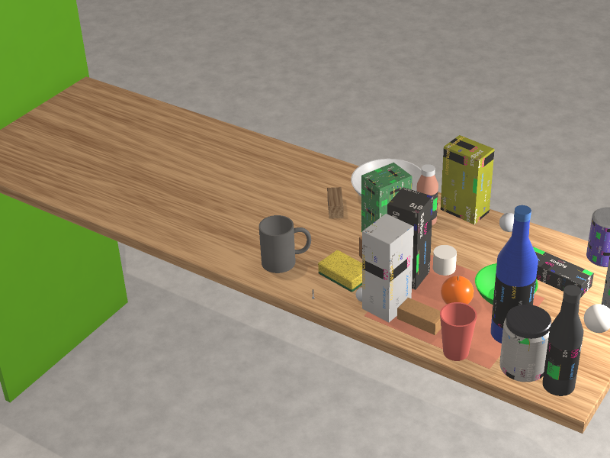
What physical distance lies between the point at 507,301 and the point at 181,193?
88.3cm

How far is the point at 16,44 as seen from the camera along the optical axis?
9.221 feet

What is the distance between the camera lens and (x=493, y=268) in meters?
2.27

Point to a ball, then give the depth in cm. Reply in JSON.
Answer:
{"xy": [597, 318], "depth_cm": 212.3}

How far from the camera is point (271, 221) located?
2.34 metres

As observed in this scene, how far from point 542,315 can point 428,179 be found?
0.49m

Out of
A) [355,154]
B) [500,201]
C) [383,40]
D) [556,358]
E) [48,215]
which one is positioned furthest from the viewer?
[383,40]

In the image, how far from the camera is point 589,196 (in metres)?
3.98

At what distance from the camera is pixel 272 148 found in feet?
8.99

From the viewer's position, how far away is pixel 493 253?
2372 mm

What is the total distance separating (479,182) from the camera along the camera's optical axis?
7.849 feet

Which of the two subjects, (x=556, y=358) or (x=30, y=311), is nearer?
(x=556, y=358)

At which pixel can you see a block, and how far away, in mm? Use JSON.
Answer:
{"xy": [335, 202], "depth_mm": 2483}

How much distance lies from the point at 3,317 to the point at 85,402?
36.1 centimetres

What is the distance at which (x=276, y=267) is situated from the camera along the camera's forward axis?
233.2cm

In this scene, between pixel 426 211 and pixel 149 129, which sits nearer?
pixel 426 211

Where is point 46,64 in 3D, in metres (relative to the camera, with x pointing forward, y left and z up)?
(2.927, 0.694, 0.442)

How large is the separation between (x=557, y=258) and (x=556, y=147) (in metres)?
2.04

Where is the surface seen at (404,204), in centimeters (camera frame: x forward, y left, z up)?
(218.8, -20.0, 5.0)
